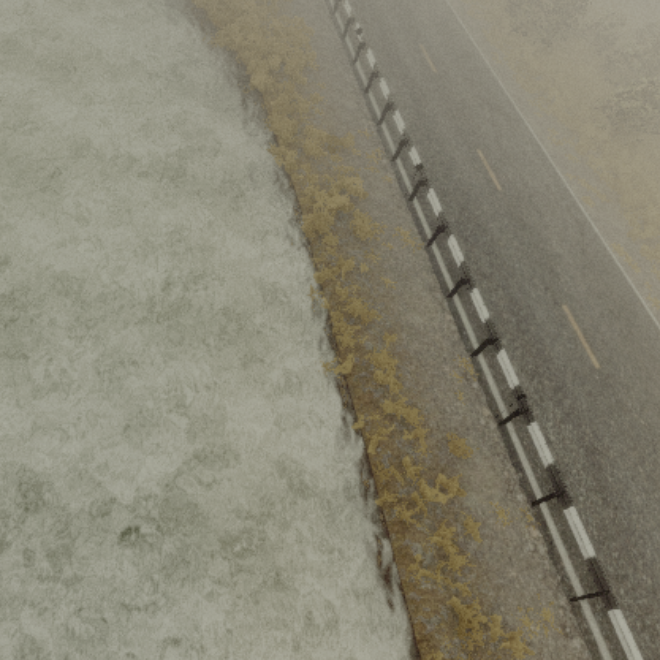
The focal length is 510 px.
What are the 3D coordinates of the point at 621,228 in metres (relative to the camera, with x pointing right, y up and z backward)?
(11.08, 3.79, -19.99)

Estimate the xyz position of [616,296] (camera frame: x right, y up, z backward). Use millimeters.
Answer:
(9296, 1017, -16922)

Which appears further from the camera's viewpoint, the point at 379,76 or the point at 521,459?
the point at 379,76

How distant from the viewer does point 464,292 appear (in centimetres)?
1497

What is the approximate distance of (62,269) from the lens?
12361 mm

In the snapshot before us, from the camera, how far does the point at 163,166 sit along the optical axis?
15.4 m

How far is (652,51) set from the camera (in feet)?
87.1

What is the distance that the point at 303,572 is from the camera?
9807 mm

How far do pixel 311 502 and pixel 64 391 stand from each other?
19.0 feet

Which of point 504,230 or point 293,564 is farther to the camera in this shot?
point 504,230

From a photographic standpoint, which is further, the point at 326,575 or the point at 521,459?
the point at 521,459

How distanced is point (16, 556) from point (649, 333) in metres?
17.9

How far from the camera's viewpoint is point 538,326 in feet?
48.8

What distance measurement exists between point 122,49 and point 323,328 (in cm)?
1317

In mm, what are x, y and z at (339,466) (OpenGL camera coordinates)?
(203, -3101, -11277)

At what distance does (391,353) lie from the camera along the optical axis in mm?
13051

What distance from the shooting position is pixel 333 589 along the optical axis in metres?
9.76

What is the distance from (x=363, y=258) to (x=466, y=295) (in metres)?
3.16

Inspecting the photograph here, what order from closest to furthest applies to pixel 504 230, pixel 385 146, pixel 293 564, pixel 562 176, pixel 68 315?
pixel 293 564 → pixel 68 315 → pixel 504 230 → pixel 385 146 → pixel 562 176

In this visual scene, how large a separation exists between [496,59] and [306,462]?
23471mm

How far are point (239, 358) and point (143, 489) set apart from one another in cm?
380

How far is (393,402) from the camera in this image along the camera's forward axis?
12172 millimetres

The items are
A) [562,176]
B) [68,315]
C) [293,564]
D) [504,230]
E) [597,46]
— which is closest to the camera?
[293,564]
